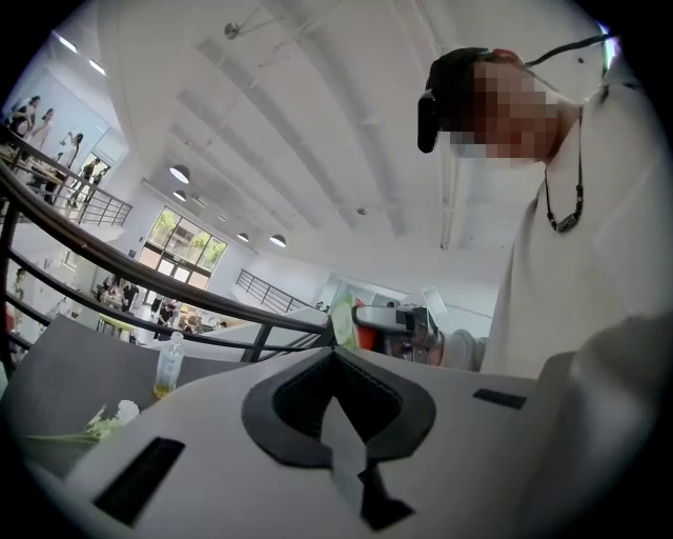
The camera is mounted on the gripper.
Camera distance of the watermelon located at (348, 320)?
Roughly 193 mm from the viewpoint.
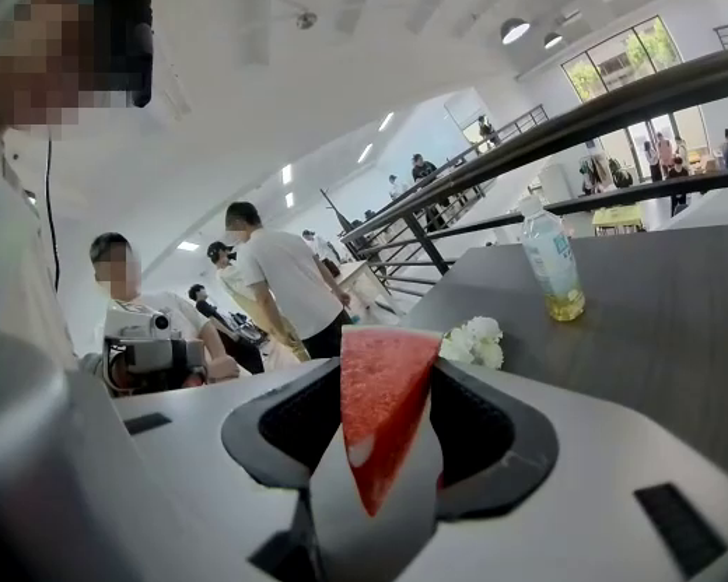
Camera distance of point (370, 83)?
Roughly 2203 mm from the viewpoint.
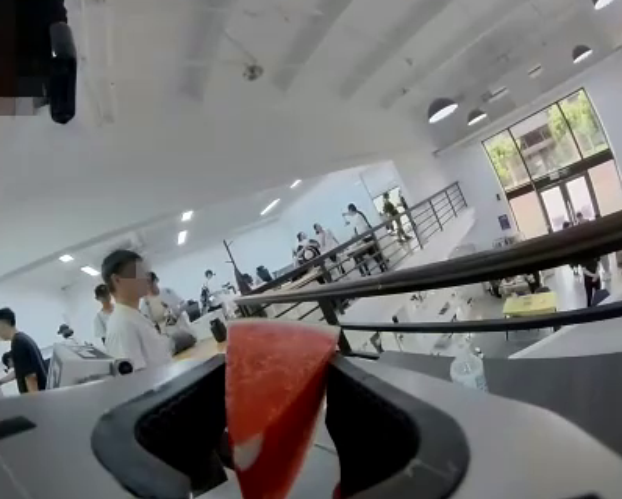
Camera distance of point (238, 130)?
Roughly 2811 mm from the viewpoint.
